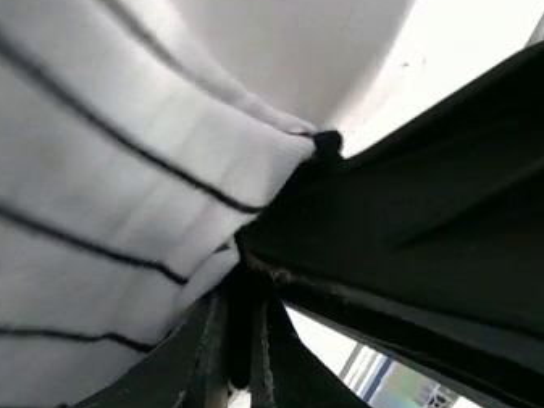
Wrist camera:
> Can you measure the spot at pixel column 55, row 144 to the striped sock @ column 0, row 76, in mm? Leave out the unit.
14
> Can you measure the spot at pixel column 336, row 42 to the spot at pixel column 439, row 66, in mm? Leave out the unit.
77
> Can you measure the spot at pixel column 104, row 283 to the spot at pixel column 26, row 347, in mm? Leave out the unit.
17
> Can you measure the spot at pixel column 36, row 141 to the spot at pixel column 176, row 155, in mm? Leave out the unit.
29
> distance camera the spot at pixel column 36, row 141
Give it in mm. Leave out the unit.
85
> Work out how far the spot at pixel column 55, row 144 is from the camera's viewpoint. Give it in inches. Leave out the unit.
3.5
